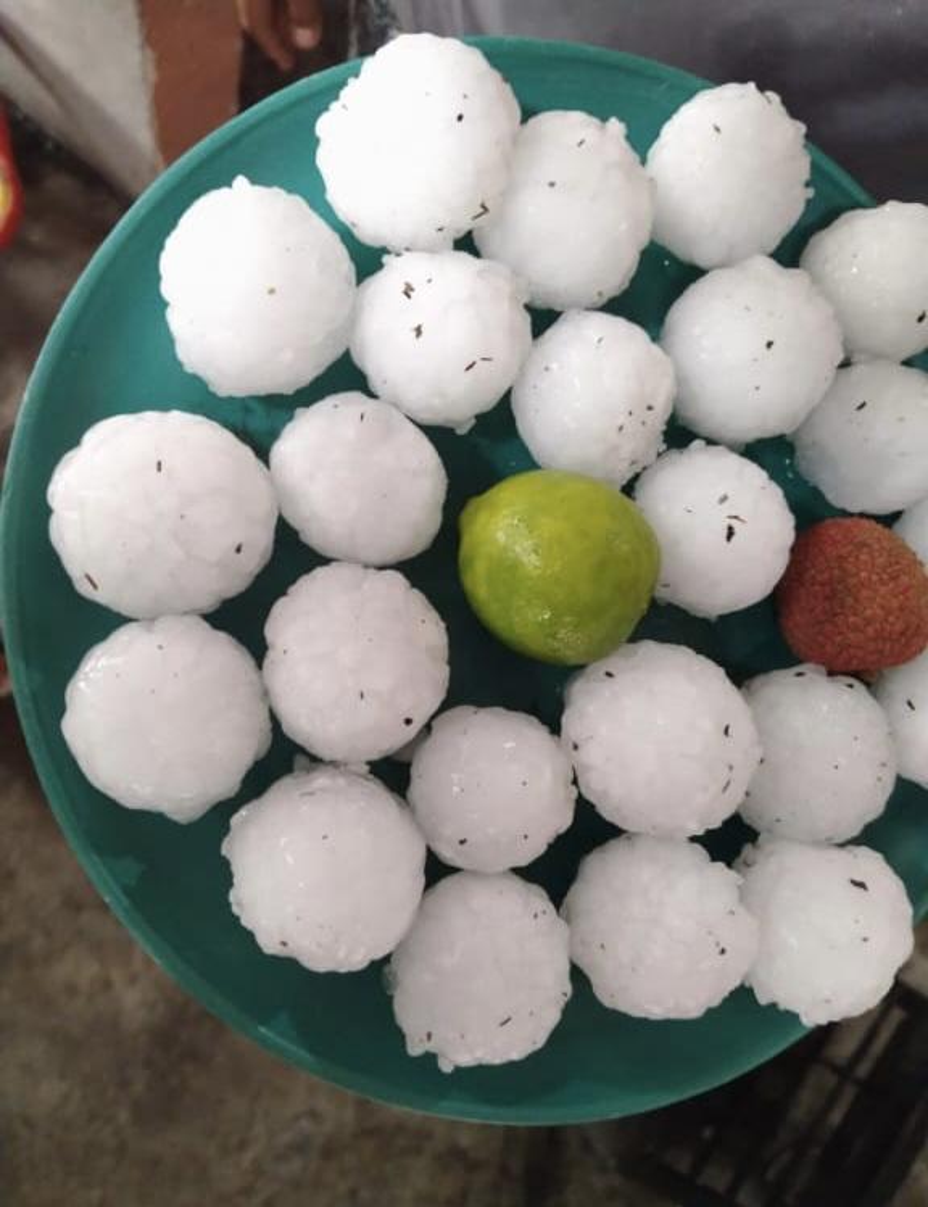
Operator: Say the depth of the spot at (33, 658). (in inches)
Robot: 17.3
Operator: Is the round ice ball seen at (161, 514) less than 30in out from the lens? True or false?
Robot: true
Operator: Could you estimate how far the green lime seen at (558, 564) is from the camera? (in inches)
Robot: 16.0
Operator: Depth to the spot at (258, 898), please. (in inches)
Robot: 16.3
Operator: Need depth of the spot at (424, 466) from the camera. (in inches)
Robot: 16.8
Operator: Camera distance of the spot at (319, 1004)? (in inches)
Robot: 17.8
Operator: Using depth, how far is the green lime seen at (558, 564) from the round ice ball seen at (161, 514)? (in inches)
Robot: 3.5
